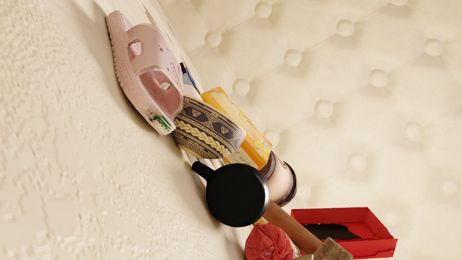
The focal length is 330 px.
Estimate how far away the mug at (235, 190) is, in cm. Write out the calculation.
Edge pixels: (192, 163), (264, 212)
Actual size across the line of sight ≈ 12.2 cm
Apparent size = √((264 − 192)² + (212 − 163)²) = 87 px
Distance from the camera = focal length × actual size ÷ apparent size = 330 × 12.2 ÷ 87 = 46.3 cm
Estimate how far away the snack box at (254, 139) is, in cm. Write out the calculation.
Edge pixels: (201, 94), (265, 165)
Actual size across the line of sight ≈ 21.5 cm
Apparent size = √((265 − 201)² + (165 − 94)²) = 96 px
Distance from the camera = focal length × actual size ÷ apparent size = 330 × 21.5 ÷ 96 = 73.9 cm
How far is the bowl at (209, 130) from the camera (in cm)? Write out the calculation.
Edge pixels: (177, 115), (236, 149)
Actual size across the line of sight ≈ 9.6 cm
Apparent size = √((236 − 177)² + (149 − 115)²) = 68 px
Distance from the camera = focal length × actual size ÷ apparent size = 330 × 9.6 ÷ 68 = 46.6 cm
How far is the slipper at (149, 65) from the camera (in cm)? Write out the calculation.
Edge pixels: (110, 13), (174, 129)
Actual size across the line of sight ≈ 17.1 cm
Apparent size = √((174 − 110)² + (129 − 13)²) = 132 px
Distance from the camera = focal length × actual size ÷ apparent size = 330 × 17.1 ÷ 132 = 42.8 cm
